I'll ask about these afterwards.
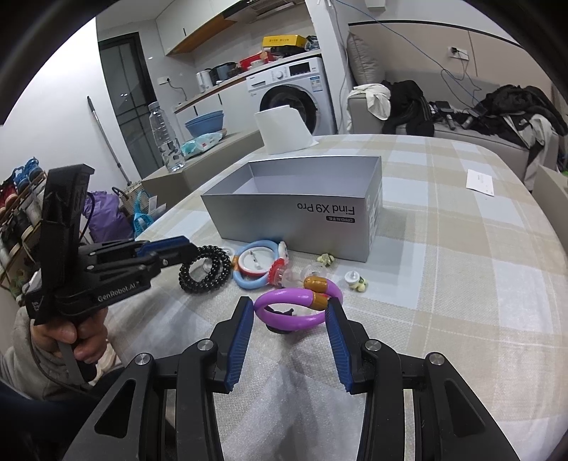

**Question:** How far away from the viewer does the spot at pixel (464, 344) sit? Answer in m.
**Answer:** 0.103

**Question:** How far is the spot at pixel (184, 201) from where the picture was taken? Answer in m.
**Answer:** 0.428

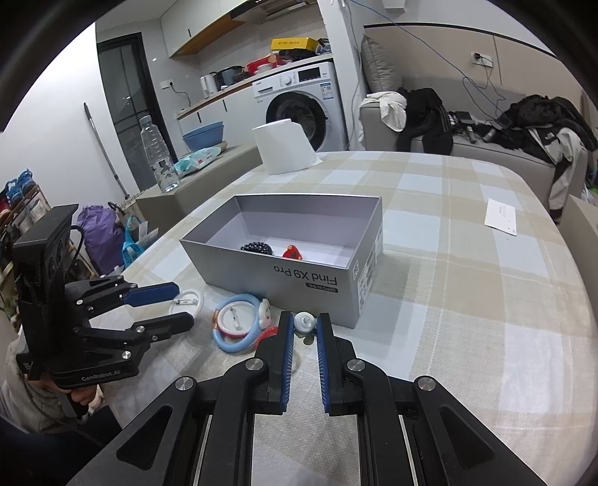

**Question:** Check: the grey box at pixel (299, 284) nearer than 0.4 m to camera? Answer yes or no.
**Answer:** yes

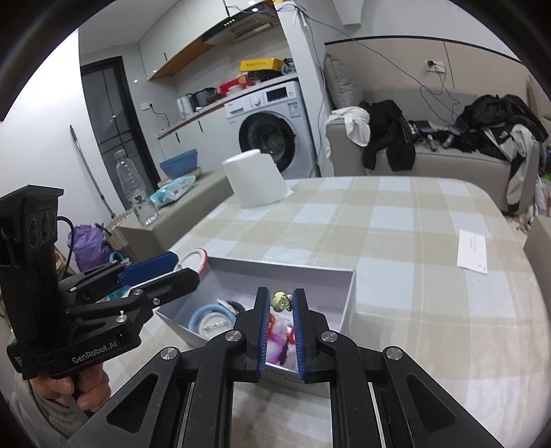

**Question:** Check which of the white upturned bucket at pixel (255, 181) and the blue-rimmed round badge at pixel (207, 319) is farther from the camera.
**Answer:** white upturned bucket

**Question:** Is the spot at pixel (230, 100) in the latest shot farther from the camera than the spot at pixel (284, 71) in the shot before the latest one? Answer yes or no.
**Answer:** yes

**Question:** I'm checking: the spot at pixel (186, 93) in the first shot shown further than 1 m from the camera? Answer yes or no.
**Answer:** yes

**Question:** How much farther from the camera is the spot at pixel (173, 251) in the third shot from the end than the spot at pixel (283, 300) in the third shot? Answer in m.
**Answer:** 0.056

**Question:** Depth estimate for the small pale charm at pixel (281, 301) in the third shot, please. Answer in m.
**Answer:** 0.129

